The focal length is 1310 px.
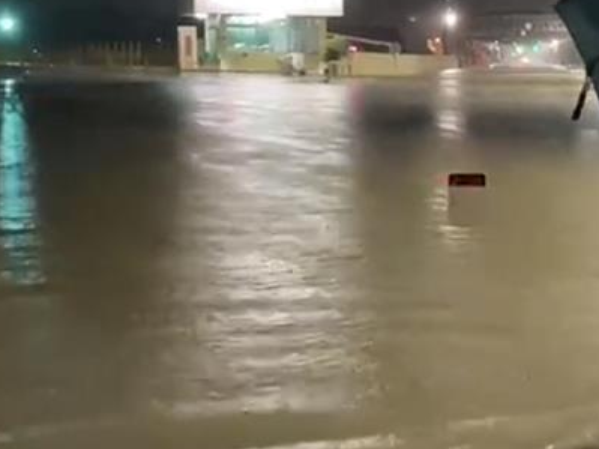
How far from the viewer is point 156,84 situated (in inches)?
1514

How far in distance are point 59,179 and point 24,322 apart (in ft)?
20.8

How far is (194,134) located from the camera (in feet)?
62.2

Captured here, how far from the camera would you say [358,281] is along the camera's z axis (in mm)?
8101

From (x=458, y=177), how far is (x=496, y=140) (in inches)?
324

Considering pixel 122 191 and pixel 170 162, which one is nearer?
pixel 122 191

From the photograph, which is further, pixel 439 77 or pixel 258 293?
pixel 439 77

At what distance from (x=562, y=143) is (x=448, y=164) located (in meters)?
3.89

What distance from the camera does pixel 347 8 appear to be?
74.1 metres

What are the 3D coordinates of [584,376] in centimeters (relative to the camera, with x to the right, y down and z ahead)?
(130, 70, 589)

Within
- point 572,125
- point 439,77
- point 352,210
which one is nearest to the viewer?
point 352,210

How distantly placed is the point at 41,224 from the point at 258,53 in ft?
169

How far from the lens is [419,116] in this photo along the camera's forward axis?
81.6 feet

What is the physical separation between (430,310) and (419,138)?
1180cm

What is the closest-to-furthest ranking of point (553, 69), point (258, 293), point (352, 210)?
1. point (258, 293)
2. point (352, 210)
3. point (553, 69)

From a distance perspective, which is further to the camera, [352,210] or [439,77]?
[439,77]

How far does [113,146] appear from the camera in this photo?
55.4ft

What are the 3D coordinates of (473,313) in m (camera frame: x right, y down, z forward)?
(0.97, 0.50, 7.24)

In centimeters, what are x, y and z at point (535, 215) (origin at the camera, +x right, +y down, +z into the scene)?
(200, -8, 1099)

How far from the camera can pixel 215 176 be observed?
44.8 feet

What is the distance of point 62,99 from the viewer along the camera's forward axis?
2880cm

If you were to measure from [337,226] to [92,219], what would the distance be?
1923 mm

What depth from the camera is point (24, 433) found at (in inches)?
208
